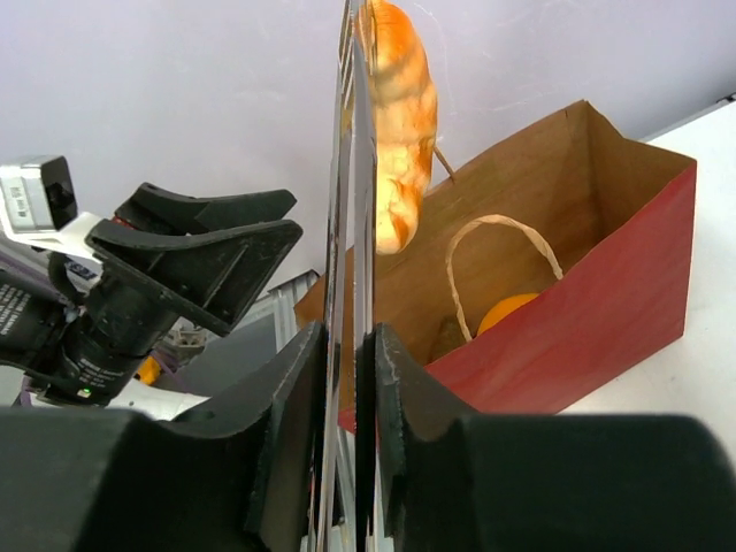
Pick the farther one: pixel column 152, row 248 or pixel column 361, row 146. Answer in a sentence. Ranking pixel column 152, row 248 and pixel column 361, row 146 by depth, the farther comes out as pixel column 152, row 248.
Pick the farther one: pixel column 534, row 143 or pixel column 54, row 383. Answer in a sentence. Ranking pixel column 534, row 143 and pixel column 54, row 383 by depth, the farther comes out as pixel column 534, row 143.
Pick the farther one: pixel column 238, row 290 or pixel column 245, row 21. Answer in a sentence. Ranking pixel column 238, row 290 and pixel column 245, row 21 by depth, the farther comes out as pixel column 245, row 21.
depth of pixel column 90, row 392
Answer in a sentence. Pixel column 90, row 392 has a depth from the camera of 33.2 cm.
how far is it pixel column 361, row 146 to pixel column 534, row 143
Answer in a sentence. The estimated distance from pixel column 534, row 143 to pixel column 361, row 146 is 28.6 cm.
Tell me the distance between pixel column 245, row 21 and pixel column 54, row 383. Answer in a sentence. Pixel column 245, row 21 and pixel column 54, row 383 sit about 39.6 cm from each other.
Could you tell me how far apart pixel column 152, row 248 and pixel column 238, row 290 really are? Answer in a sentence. Measured point to point, pixel column 152, row 248 and pixel column 238, row 290 are 5.8 cm apart.
